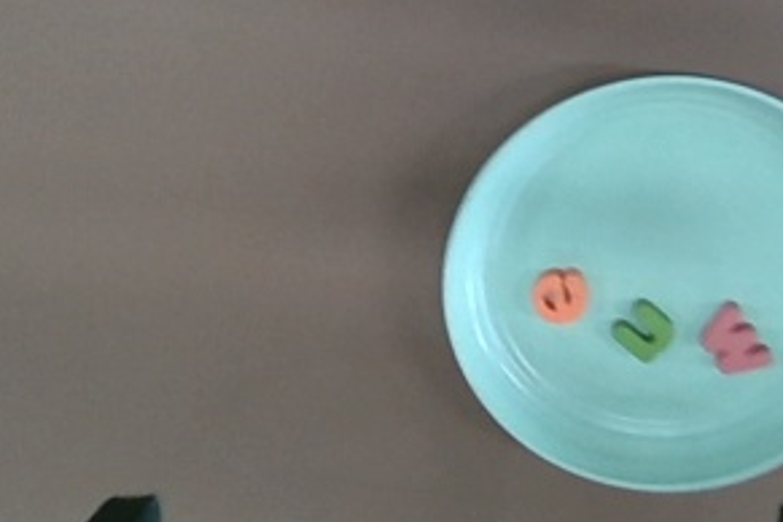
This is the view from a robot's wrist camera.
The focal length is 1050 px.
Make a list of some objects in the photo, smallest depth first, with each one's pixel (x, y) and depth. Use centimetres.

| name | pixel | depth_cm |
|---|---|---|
| orange letter | [561, 297] | 47.5 |
| pink letter | [735, 348] | 48.0 |

